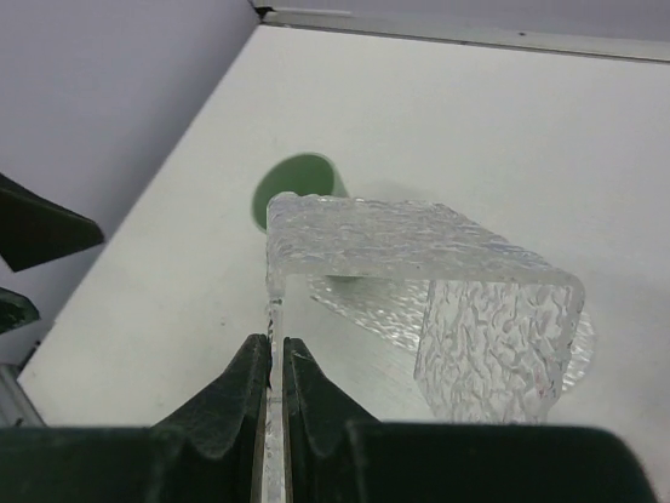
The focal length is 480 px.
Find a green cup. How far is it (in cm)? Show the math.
Pixel: (305, 175)
Opposite edges: (253, 204), (336, 170)
Span in pixels = √((336 - 253)² + (204 - 170)²) = 90 px
Actual span ≈ 8.4 cm
Distance = focal length · actual span / span in pixels = 480 · 8.4 / 90 = 44.8 cm
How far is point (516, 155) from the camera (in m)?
0.47
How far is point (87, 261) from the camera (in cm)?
82.2
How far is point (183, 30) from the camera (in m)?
0.78
